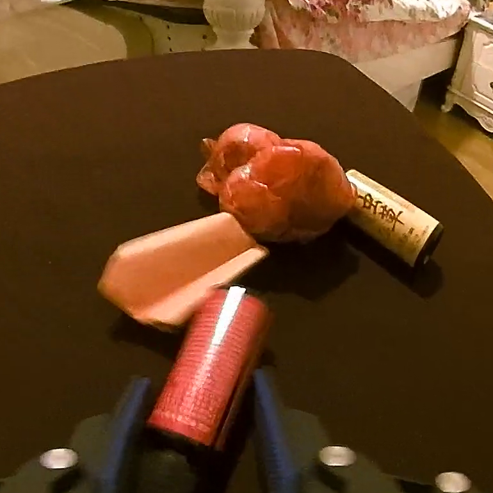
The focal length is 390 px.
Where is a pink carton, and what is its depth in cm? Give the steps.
Location: (179, 267)
Edge pixels: (120, 310), (233, 217)
Size in pixels = √((233 - 120)² + (310 - 217)²) = 146 px
Real size ≈ 5.5 cm
Depth = focal length · real size / size in pixels = 390 · 5.5 / 146 = 14.7 cm
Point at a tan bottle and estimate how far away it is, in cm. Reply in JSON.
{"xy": [394, 225], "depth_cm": 14.8}
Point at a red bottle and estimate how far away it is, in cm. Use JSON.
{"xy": [211, 369], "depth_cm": 10.6}
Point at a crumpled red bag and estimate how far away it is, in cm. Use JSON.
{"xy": [278, 193], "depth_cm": 14.0}
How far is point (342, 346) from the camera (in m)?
0.14
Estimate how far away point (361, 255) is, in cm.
16.1
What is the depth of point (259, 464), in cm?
11.1
